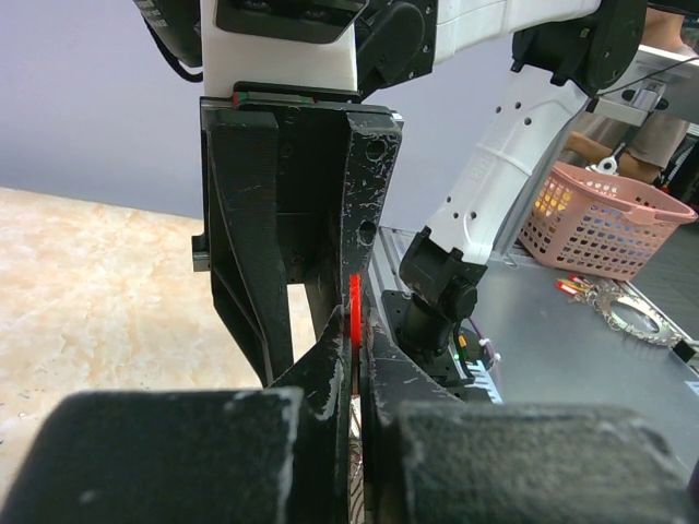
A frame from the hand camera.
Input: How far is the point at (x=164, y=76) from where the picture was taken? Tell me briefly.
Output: The z-distance from the camera to the point at (x=164, y=76) is 623 mm.
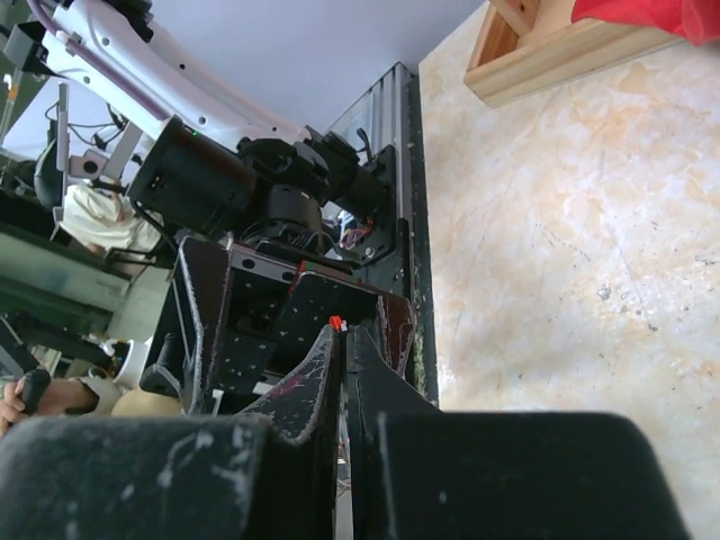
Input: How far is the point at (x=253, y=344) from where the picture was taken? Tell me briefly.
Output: The z-distance from the camera to the point at (x=253, y=344) is 231 mm.
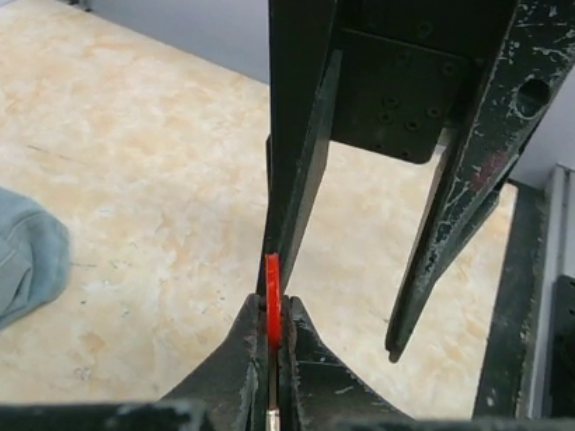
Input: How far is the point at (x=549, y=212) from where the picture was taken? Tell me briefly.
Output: The z-distance from the camera to the point at (x=549, y=212) is 638 mm.
